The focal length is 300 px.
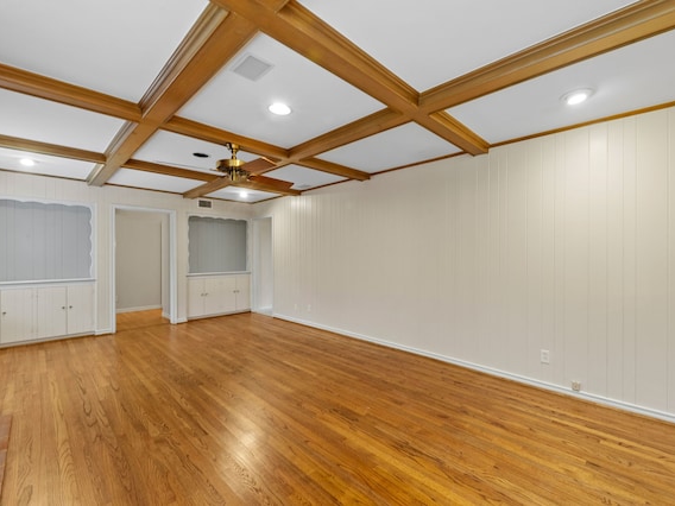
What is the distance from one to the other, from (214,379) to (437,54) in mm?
3494

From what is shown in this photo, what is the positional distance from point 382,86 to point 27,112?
301 centimetres

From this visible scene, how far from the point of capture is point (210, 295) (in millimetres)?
6517

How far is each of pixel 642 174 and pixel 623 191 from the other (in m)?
0.18

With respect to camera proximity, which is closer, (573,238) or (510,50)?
(510,50)

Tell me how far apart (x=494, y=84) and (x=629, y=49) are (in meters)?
0.70

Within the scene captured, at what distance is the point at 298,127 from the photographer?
2.92m

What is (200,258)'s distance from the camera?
6527 mm

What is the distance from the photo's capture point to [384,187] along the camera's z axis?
4.37m

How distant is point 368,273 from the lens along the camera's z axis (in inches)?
181

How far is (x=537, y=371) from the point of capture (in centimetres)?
295

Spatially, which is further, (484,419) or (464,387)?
(464,387)

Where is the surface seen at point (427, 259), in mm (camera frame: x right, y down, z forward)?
(1160, 86, 3859)

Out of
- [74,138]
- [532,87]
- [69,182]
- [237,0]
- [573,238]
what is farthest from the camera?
[69,182]

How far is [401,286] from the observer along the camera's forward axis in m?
4.17

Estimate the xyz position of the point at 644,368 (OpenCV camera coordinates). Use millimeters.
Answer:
(2529, 954, 2397)

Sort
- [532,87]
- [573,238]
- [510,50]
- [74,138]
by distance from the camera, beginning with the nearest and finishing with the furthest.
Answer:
[510,50] → [532,87] → [573,238] → [74,138]

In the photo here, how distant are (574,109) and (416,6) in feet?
6.00

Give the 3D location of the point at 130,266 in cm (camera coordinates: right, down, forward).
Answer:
(-493, 33, 747)

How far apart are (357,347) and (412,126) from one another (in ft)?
9.74

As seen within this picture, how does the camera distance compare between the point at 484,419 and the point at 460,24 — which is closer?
the point at 460,24

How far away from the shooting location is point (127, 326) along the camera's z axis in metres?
5.86

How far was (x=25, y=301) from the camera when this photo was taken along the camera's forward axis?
4.64 m
